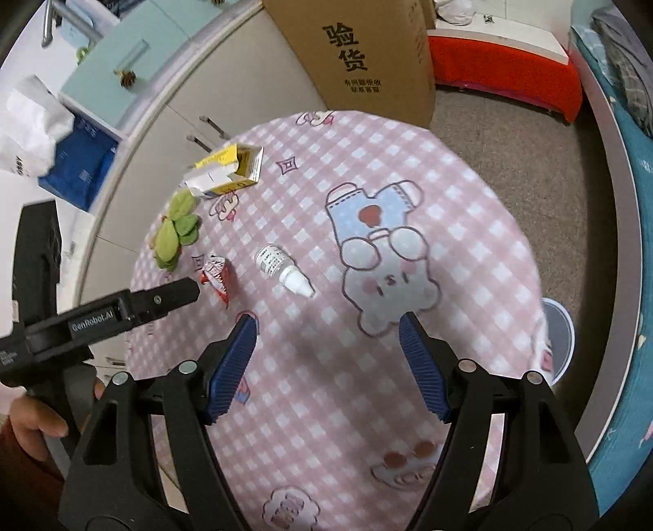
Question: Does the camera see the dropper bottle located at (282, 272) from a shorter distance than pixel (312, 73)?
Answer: yes

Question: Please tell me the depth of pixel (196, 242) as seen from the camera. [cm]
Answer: roughly 29.3cm

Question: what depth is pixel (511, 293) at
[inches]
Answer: roughly 5.8in

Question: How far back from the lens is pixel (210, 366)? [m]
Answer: roughly 0.073m

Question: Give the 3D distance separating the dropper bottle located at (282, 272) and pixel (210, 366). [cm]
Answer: roughly 13.4cm

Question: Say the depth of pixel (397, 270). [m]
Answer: roughly 0.189m

